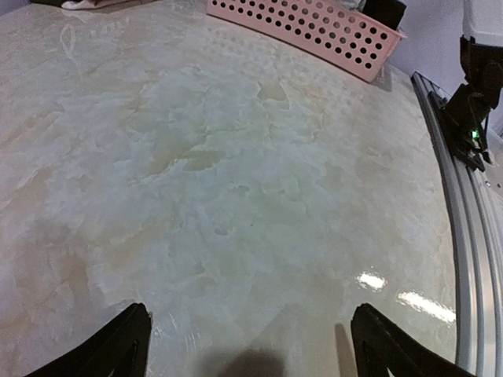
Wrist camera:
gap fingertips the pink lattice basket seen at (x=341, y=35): 33.5 centimeters
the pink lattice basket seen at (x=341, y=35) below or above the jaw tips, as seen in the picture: above
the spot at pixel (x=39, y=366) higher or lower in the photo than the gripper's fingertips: lower
